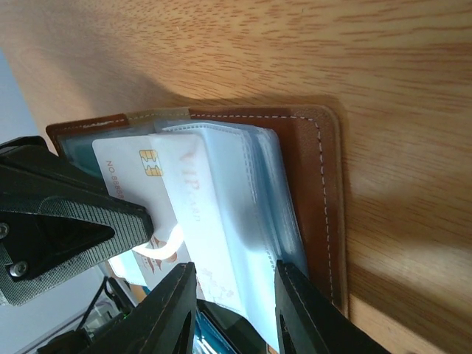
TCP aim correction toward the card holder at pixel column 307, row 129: 1.8 centimeters to the right; 5.0 centimeters up
